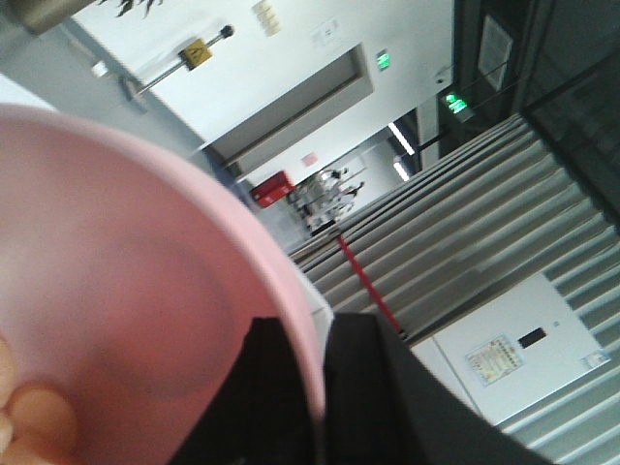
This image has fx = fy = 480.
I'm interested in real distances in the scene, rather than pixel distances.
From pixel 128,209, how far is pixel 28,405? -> That's roughly 0.068 m.
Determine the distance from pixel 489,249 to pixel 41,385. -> Around 3.708 m, point to point.
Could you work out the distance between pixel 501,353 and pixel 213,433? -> Roughly 2.929 m.
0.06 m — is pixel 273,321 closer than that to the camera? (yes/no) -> No
